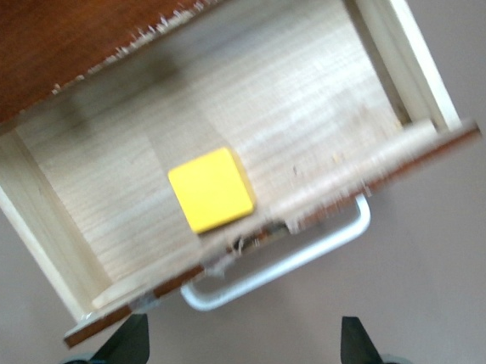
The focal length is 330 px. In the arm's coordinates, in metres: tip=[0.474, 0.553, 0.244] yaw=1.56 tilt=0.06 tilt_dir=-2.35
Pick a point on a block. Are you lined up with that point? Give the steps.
Block: pixel (210, 188)
Where the gripper would land: (260, 269)
Error right in the image ≈ -0.035 m
Error up in the image ≈ 0.066 m
Image right, in the arm's axes = (cos(yaw), sin(yaw)) = (cos(1.56), sin(1.56)) = (0.011, 1.000)
Image up, in the arm's axes = (-sin(yaw), cos(yaw)) = (-1.000, 0.011)
Move = error right · image right + error up · image up = -0.035 · (0.011, 1.000) + 0.066 · (-1.000, 0.011) = (-0.066, -0.034) m
New position = tip + move = (0.474, 0.553) + (-0.066, -0.034) = (0.408, 0.519) m
Length of the move = √((-0.066)² + (-0.034)²) = 0.074 m
Lined up (within 0.02 m)? 0.074 ≥ 0.02, so no
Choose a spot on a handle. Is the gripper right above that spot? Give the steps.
Handle: pixel (287, 263)
Where the gripper would land: (260, 269)
Error right in the image ≈ 0.021 m
Error up in the image ≈ 0.005 m
Image right, in the arm's axes = (cos(yaw), sin(yaw)) = (cos(1.56), sin(1.56)) = (0.011, 1.000)
Image up, in the arm's axes = (-sin(yaw), cos(yaw)) = (-1.000, 0.011)
Move = error right · image right + error up · image up = 0.021 · (0.011, 1.000) + 0.005 · (-1.000, 0.011) = (-0.005, 0.021) m
New position = tip + move = (0.474, 0.553) + (-0.005, 0.021) = (0.469, 0.574) m
Length of the move = √((-0.005)² + 0.021²) = 0.022 m
Lined up (within 0.02 m)? 0.022 ≥ 0.02, so no
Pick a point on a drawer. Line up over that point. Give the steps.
Drawer: pixel (293, 102)
Where the gripper would land: (260, 269)
Error right in the image ≈ 0.028 m
Error up in the image ≈ 0.137 m
Image right, in the arm's axes = (cos(yaw), sin(yaw)) = (cos(1.56), sin(1.56)) = (0.011, 1.000)
Image up, in the arm's axes = (-sin(yaw), cos(yaw)) = (-1.000, 0.011)
Move = error right · image right + error up · image up = 0.028 · (0.011, 1.000) + 0.137 · (-1.000, 0.011) = (-0.137, 0.030) m
New position = tip + move = (0.474, 0.553) + (-0.137, 0.030) = (0.337, 0.583) m
Length of the move = √((-0.137)² + 0.030²) = 0.140 m
Lined up before moving (within 0.02 m)? 0.140 ≥ 0.02, so no
